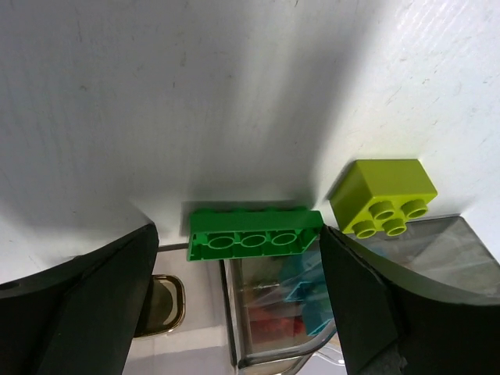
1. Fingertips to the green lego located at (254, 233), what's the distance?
1.0 centimetres
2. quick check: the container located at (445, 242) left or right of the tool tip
Right
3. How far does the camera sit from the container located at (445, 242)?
18.1 centimetres
